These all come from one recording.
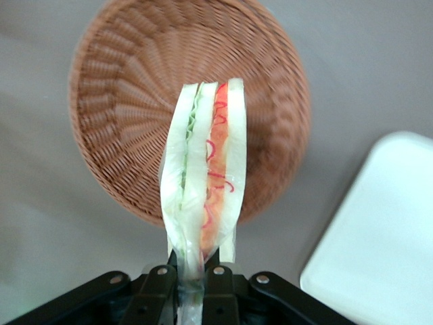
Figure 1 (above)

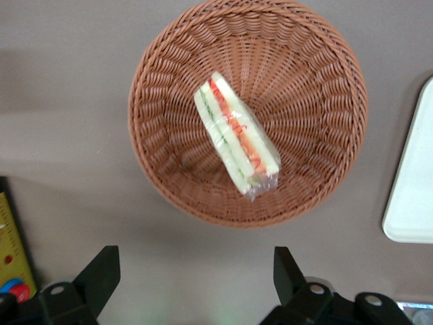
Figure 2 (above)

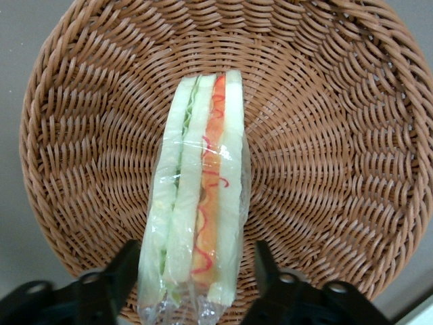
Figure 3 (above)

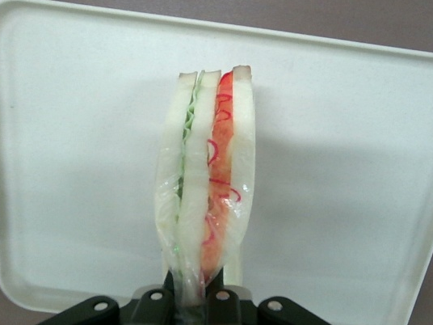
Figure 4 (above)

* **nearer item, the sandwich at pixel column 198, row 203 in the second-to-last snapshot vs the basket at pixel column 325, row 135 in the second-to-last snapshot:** the sandwich
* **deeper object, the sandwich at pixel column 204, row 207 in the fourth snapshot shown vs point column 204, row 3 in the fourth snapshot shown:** point column 204, row 3 in the fourth snapshot shown
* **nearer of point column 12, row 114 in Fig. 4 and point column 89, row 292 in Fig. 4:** point column 12, row 114 in Fig. 4
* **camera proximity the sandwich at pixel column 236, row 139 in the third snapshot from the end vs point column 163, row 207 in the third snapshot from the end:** the sandwich at pixel column 236, row 139 in the third snapshot from the end
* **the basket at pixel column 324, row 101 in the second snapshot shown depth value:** 34.5 centimetres
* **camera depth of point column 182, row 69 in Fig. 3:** 20.8 centimetres
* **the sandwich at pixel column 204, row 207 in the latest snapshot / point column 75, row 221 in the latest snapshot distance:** 19.5 centimetres
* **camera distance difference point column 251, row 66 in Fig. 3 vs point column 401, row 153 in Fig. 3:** 2.7 centimetres
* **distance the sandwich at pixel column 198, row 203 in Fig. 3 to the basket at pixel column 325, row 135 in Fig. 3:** 12.7 centimetres
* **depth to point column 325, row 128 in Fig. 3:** 20.9 centimetres
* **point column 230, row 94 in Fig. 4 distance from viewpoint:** 16.0 centimetres
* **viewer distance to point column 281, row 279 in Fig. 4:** 28.4 centimetres
